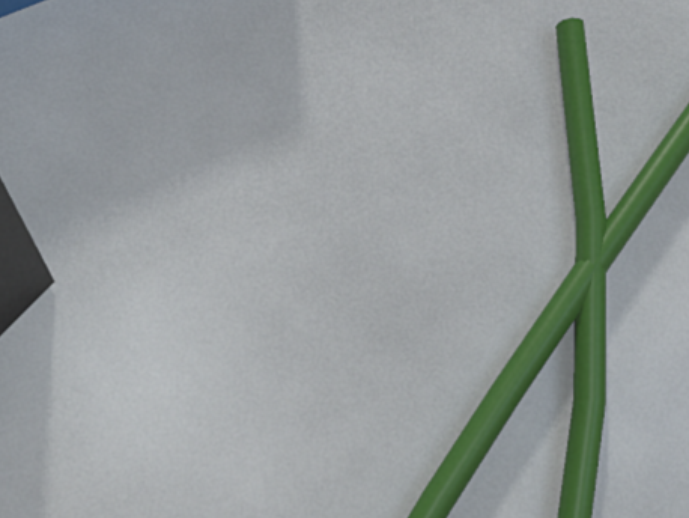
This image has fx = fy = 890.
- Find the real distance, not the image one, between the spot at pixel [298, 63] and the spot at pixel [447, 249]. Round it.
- 6cm.
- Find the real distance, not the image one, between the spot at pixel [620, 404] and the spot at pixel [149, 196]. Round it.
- 11cm.
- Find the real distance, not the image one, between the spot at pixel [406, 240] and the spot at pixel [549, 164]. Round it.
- 4cm.
